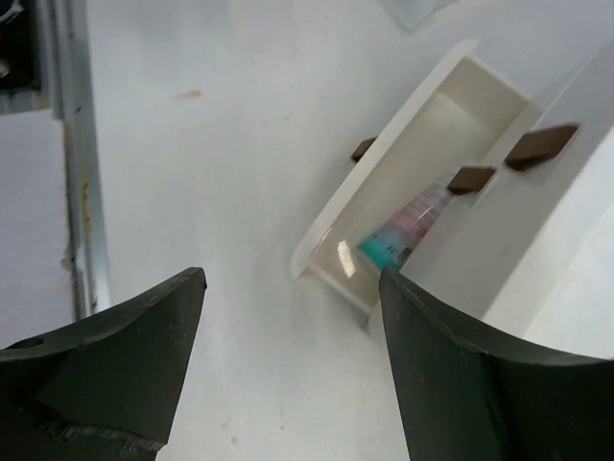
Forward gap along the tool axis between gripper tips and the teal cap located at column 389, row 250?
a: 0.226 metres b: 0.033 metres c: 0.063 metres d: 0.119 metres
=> d
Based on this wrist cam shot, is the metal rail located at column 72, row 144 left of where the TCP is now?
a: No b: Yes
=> b
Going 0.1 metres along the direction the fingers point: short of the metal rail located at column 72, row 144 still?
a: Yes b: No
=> a
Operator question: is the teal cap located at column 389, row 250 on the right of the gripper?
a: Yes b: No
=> a
